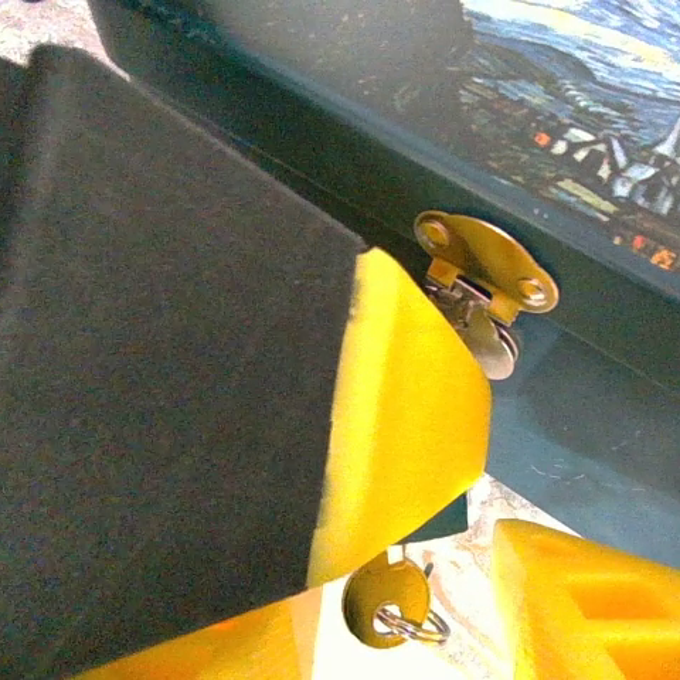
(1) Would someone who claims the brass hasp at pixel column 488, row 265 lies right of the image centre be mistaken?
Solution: no
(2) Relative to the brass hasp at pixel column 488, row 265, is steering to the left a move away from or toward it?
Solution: away from
